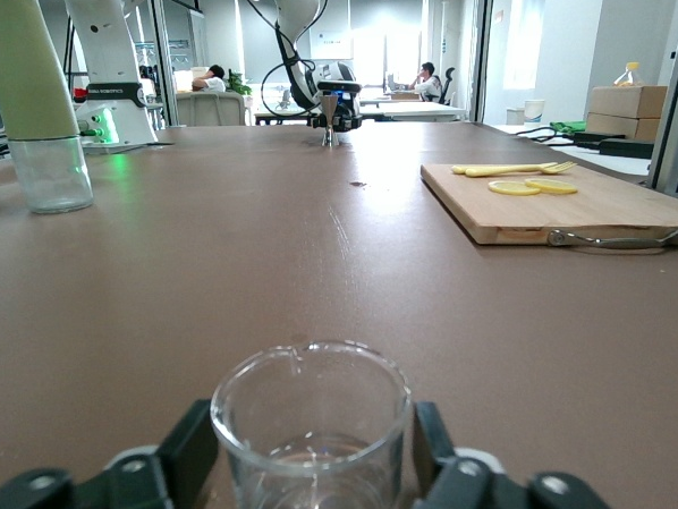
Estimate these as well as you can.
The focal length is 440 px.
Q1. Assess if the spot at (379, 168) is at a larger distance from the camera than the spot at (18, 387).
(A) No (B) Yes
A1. B

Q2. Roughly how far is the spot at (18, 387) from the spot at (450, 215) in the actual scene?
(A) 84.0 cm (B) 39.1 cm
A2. B

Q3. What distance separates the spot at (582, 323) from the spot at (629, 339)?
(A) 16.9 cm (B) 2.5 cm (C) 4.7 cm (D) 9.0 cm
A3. B

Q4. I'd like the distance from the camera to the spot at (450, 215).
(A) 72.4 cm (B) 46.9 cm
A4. B

